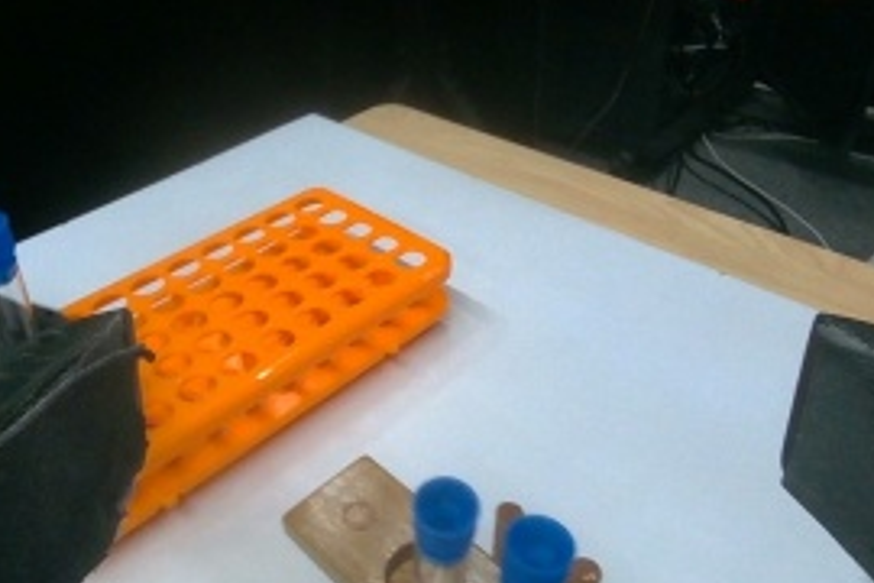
What is the longest measurement of the blue cap seen at x=445, y=500?
Answer: 2.1cm
Hey, how wide's the blue cap seen at x=445, y=500?
Answer: 1.4cm
I'd like to know the distance between the orange rack seen at x=280, y=306 and the blue cap seen at x=445, y=500.
A. 11.5cm
B. 21.2cm
Answer: B
Estimate the distance between the camera and the orange rack seen at x=280, y=306.
A. 22.2cm
B. 36.4cm
C. 59.7cm
Answer: B
